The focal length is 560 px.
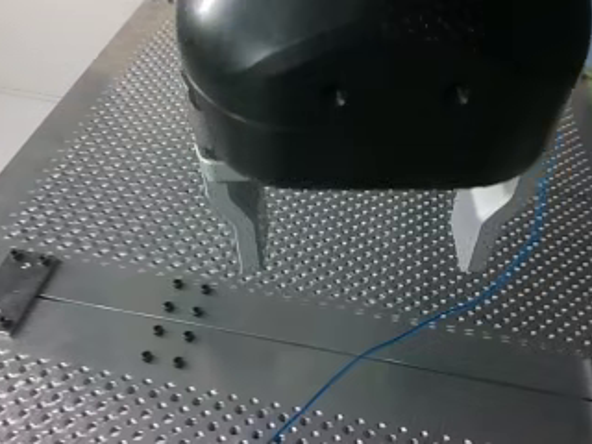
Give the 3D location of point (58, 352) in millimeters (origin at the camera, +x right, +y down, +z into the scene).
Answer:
(-223, 123, 536)

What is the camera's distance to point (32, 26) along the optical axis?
180.6 cm

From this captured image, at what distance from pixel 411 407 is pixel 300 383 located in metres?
0.11

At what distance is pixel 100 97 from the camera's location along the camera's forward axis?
82.9 centimetres

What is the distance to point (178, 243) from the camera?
0.65 metres

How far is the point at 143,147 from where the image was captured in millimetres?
762

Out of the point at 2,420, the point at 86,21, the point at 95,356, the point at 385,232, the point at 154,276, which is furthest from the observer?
the point at 86,21

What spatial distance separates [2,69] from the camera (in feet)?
6.36

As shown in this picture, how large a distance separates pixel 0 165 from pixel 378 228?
1.46 meters

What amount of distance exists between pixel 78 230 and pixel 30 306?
109 mm

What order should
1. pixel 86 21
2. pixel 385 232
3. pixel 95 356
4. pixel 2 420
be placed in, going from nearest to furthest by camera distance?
pixel 2 420
pixel 95 356
pixel 385 232
pixel 86 21

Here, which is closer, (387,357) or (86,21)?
(387,357)

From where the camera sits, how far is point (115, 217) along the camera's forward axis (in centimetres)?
66.6

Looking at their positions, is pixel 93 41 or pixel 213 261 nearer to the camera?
pixel 213 261

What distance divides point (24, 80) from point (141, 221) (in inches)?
61.05

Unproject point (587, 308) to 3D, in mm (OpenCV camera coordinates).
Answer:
(337, 99, 636)

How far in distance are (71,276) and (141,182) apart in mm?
162

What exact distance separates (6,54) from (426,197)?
1678mm

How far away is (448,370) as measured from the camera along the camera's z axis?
56.1cm

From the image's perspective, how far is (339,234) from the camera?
0.68 meters

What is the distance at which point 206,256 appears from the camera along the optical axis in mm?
638

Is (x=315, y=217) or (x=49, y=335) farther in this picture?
(x=315, y=217)

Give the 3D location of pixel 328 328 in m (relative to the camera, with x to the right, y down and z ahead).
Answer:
(0.034, 0.112, 0.584)
